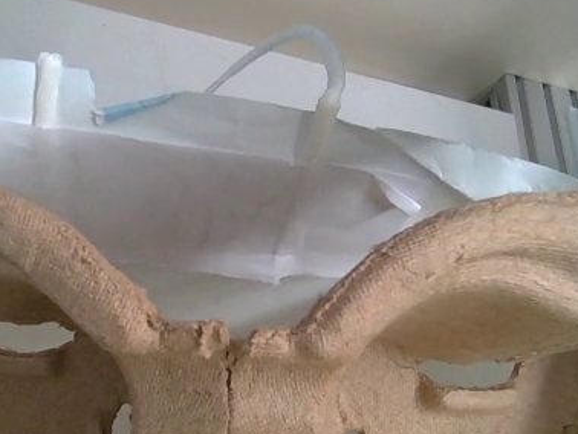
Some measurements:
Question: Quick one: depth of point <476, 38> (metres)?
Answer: Roughly 0.602 m.

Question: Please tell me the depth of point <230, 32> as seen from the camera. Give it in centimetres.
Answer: 59.6 cm or so.

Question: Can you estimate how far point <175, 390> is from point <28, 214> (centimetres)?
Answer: 2.8 cm or so.

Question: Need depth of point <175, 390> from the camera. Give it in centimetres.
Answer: Depth: 7.0 cm.

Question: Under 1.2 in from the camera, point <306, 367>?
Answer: nope

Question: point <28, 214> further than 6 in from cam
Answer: nope

